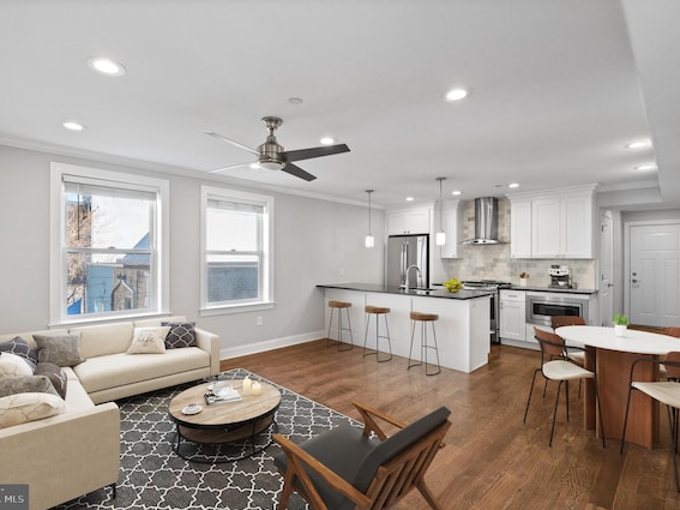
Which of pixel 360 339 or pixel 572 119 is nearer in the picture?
pixel 572 119

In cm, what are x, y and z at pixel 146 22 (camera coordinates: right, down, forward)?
(-95, -114, 175)

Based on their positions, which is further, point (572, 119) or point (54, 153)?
point (54, 153)

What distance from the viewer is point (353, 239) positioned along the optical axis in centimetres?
719

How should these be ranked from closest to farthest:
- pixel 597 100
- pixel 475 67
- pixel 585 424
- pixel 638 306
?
1. pixel 475 67
2. pixel 597 100
3. pixel 585 424
4. pixel 638 306

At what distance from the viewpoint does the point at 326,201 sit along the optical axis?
6.61 m

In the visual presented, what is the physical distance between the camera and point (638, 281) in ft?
24.7

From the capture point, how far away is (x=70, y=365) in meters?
3.41

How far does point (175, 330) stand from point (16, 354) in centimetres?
141

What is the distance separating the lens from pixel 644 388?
2679 millimetres

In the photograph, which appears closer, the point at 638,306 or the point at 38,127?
the point at 38,127

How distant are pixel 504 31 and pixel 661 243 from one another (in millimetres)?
7734

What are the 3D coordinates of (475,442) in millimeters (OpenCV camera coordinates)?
(1066, 1479, 2897)

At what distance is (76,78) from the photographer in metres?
2.32

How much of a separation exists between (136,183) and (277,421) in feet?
10.7

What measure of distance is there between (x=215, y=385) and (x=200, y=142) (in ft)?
7.71

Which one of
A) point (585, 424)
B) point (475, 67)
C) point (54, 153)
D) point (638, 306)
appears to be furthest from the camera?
point (638, 306)

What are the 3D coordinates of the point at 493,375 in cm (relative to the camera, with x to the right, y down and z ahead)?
(191, 150, 459)

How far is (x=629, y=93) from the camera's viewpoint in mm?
2540

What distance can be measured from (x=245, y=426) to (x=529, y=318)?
4.83 m

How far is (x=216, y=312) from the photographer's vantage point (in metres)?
5.05

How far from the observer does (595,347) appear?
2958 millimetres

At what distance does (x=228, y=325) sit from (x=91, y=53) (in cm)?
384
